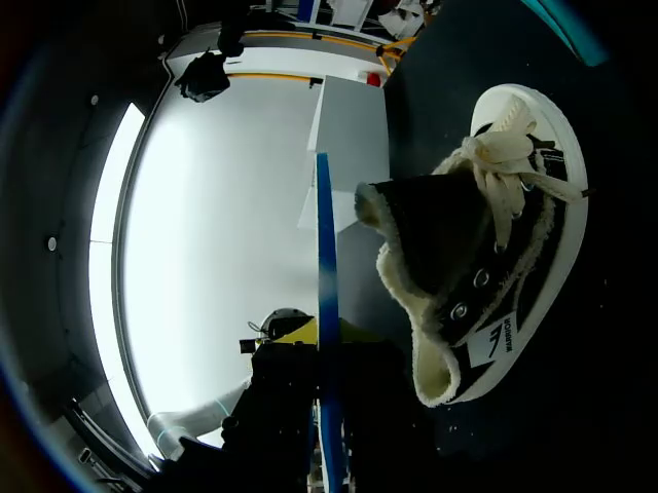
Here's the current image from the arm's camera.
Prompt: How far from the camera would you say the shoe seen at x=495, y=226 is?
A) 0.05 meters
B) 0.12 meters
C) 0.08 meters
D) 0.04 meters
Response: C

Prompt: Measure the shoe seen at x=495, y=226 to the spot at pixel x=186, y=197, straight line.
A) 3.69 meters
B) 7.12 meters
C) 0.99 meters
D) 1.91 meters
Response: D

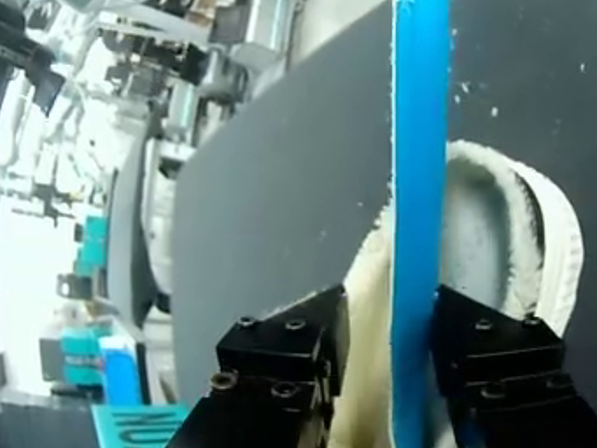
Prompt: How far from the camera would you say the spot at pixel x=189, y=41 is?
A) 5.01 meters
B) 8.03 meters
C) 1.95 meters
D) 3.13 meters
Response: C

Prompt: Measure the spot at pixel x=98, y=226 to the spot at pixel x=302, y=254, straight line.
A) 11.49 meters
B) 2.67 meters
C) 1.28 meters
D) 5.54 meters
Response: B

